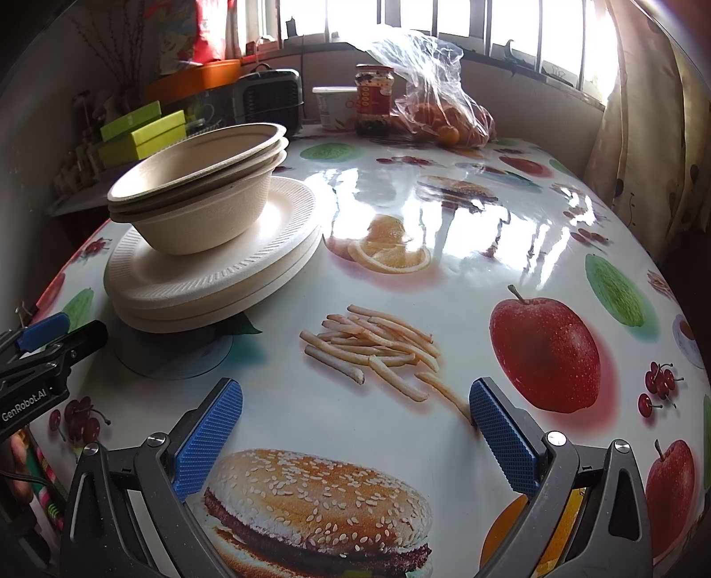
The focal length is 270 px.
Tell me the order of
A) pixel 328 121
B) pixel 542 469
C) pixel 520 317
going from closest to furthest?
1. pixel 542 469
2. pixel 520 317
3. pixel 328 121

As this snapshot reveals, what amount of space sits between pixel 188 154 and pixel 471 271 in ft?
0.79

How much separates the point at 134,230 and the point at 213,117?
1.999 ft

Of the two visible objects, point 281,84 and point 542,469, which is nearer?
point 542,469

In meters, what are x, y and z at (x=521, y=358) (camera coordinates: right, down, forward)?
(0.088, 0.029, 0.123)

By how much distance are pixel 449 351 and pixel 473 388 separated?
0.03 m

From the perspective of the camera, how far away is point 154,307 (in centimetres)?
11.1

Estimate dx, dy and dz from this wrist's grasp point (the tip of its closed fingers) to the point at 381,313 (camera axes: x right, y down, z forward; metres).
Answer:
(0.013, -0.031, 0.016)

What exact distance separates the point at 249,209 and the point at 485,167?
0.33 m

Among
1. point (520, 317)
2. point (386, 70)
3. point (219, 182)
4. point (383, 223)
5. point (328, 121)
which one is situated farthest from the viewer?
point (328, 121)

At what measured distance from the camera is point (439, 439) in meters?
0.10

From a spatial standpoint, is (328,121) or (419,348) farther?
(328,121)

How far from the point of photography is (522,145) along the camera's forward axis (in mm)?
442

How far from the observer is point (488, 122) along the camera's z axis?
0.40 m

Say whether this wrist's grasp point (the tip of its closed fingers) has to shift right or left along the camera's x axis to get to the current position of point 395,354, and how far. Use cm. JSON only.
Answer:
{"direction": "right", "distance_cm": 1.8}

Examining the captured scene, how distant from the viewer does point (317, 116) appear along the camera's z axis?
2.053ft

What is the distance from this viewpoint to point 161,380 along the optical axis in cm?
11.4

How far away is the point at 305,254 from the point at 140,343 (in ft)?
0.39

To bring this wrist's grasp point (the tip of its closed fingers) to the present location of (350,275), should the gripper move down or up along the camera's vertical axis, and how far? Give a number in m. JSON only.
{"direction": "up", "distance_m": 0.052}

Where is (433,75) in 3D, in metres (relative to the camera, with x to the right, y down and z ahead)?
(0.147, -0.422, 0.364)

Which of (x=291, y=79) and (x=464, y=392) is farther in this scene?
(x=291, y=79)

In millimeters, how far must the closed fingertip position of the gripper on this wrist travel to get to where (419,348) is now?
33

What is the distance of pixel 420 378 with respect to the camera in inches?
4.69

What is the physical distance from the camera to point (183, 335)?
13.3cm

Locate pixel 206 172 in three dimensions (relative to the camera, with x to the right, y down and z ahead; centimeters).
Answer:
(-6.9, -6.1, 10.4)

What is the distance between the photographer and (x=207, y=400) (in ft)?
0.28

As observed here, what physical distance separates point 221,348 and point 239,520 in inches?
3.37
